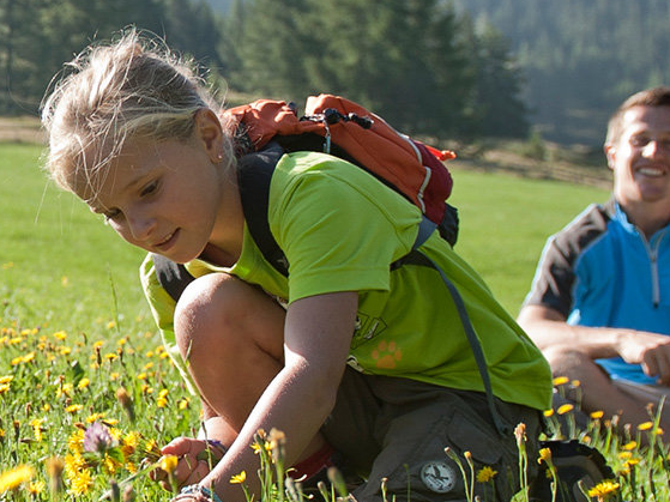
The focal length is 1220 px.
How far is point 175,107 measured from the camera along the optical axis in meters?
2.52

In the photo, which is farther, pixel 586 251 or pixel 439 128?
pixel 439 128

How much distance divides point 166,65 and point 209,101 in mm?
161

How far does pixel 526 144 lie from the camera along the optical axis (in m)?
73.0

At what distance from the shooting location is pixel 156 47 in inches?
112

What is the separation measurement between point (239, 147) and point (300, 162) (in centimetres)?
30

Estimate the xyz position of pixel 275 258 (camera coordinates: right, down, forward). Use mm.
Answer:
(-135, 15, 2683)

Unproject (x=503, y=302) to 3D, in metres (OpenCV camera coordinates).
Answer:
(1.91, 0.59, 14.73)

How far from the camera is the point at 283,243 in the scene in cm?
253

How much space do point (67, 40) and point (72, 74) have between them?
56.7 meters

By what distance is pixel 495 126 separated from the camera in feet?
237

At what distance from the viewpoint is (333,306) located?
95.6 inches

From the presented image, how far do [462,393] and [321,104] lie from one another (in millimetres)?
766

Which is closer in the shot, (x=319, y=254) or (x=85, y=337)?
(x=319, y=254)

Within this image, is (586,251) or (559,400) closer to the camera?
(559,400)

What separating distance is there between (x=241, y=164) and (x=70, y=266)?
12.0 m

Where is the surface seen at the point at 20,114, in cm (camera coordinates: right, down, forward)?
(-1500, -652, 5695)

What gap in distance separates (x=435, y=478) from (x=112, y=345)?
3156 mm

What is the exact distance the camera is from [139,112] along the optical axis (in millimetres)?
2446

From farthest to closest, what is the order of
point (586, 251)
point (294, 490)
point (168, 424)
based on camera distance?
point (586, 251), point (168, 424), point (294, 490)

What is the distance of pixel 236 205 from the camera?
2675mm

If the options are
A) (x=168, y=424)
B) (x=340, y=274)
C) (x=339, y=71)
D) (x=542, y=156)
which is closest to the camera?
(x=340, y=274)

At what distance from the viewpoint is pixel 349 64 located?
171 ft
